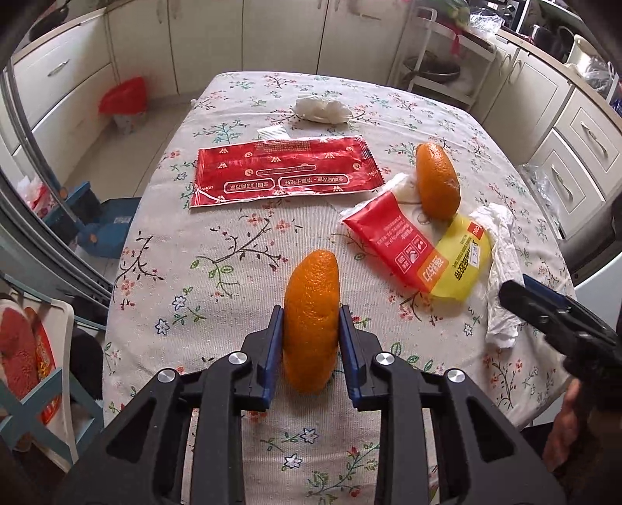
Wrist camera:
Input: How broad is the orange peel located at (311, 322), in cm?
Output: About 2.5 cm, judging by the image.
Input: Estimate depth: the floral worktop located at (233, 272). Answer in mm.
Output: It's about 140 mm away.
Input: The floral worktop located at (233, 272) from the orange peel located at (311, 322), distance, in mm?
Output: I get 63 mm.
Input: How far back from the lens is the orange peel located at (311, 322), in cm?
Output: That's 10.3 cm.
